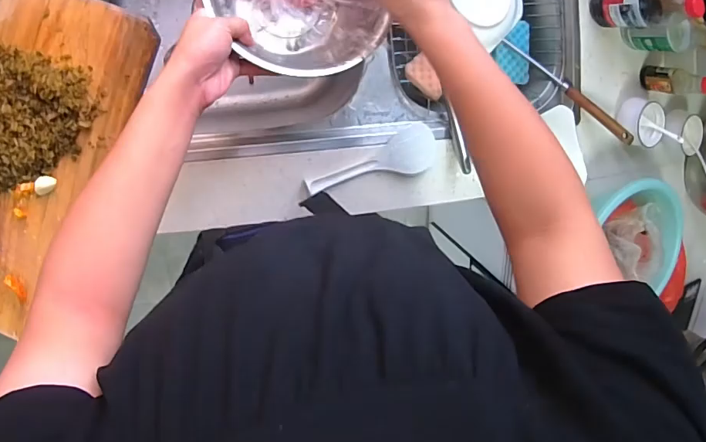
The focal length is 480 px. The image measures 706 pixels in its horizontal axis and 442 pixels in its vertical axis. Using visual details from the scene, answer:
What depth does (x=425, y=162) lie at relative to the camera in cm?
68.6

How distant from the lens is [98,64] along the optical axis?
49.9cm

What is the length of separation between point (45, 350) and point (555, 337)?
12.99 inches

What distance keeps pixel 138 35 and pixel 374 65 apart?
0.324 meters

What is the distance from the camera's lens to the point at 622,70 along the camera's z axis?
28.95 inches

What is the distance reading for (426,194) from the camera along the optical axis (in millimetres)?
700

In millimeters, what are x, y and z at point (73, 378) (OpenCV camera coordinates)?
(-169, 106, 247)

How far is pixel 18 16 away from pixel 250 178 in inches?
15.44

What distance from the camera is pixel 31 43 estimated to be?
46.8 cm

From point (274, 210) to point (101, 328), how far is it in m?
0.353

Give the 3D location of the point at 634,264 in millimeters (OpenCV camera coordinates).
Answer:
(473, 90, 697)

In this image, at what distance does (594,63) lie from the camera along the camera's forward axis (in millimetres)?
710

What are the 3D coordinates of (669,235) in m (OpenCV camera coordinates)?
(0.604, 0.054, 0.760)

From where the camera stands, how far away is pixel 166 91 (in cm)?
37.3

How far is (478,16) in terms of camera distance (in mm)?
677

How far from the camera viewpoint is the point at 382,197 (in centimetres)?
67.7

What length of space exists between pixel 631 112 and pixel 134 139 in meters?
0.769
